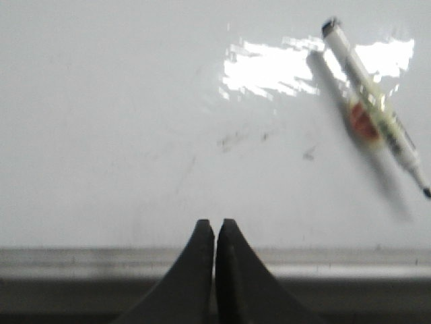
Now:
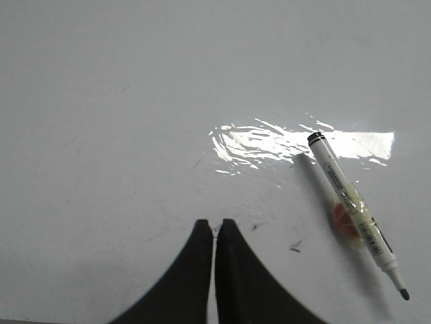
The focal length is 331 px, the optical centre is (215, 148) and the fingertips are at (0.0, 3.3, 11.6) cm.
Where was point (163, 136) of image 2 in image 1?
[157, 42]
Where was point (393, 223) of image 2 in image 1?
[416, 119]
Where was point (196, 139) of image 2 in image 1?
[195, 43]
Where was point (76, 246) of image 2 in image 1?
[80, 168]
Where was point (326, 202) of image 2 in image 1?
[343, 102]
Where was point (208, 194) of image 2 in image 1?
[212, 105]
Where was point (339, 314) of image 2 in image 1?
[355, 220]
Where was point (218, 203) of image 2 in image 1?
[224, 115]
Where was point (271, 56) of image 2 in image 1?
out of view
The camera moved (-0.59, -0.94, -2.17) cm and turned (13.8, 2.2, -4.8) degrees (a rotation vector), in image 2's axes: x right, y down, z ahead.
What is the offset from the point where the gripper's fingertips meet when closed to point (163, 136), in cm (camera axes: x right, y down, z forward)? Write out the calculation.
Same point in image 1: (157, 42)
Lens distortion: small, but there's too little parallax to triangulate reliably
Depth by eye ~ 29.0 cm
Right of the camera = (x - centre x) * depth / focal length = (163 - 215) * 29.0 / 331 = -4.6 cm
Down from the camera = (y - centre y) * depth / focal length = (136 - 148) * 29.0 / 331 = -1.1 cm
From the fingertips = (right, down, depth) - fingertips = (-4.6, -1.1, 29.0) - (0.0, 3.3, 11.6) = (-4.6, -4.4, 17.4) cm
Between the fingers? no
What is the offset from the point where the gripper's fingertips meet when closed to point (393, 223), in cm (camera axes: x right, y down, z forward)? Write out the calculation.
Same point in image 1: (416, 119)
Lens distortion: small
With the camera's turn undone = (416, 119) rotated by (-13.8, -2.2, 4.8) degrees = (400, 215)
Parallax in y = 215 - 223 = -8 px, too small to triangulate
Depth by eye ~ 26.9 cm
Right of the camera ~ 14.2 cm
Down from the camera ~ 6.0 cm
From the fingertips = (right, down, depth) - fingertips = (14.2, 6.0, 26.9) - (0.0, 3.3, 11.6) = (14.2, 2.7, 15.3) cm
Between the fingers? no
